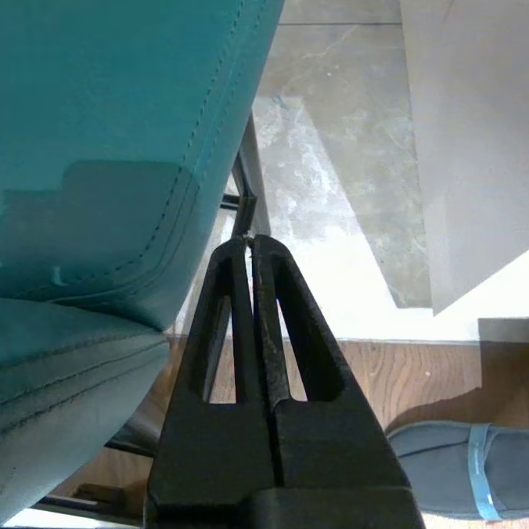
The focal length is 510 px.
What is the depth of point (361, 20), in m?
0.91
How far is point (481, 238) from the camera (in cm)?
58.2
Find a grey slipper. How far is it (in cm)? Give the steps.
Location: (490, 473)
Edge pixels: (520, 516), (527, 430)
Apparent span = sqrt((527 - 520)^2 + (516 - 430)^2) = 86 px
Real span: about 9.1 cm
Distance from the camera = focal length * real span / apparent span = 510 * 9.1 / 86 = 54.0 cm
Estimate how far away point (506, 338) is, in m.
0.71
